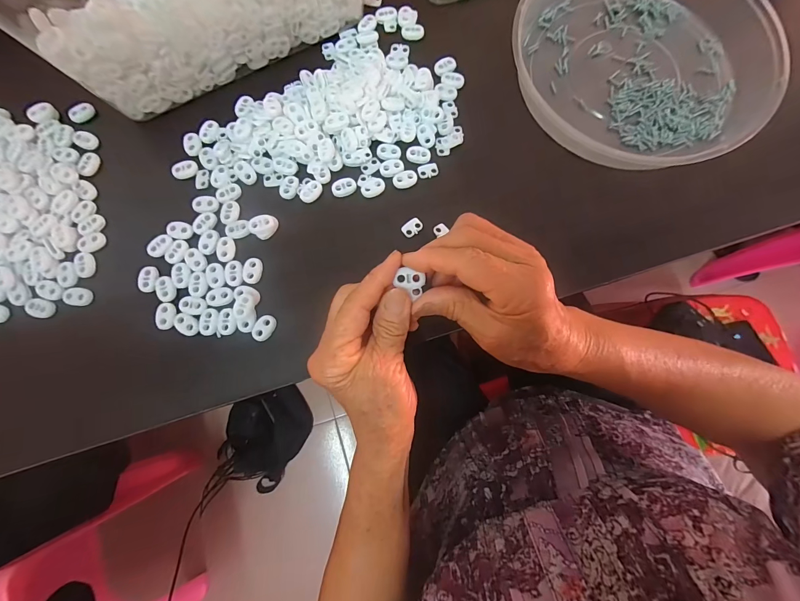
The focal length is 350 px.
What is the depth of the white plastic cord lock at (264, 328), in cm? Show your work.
Edges: (271, 315), (256, 340)
True span ≈ 2.5 cm
Apparent span = sqrt((271 - 256)^2 + (340 - 315)^2) = 29 px
Distance from the camera = focal length * true span / apparent span = 350 * 2.5 / 29 = 30.2 cm
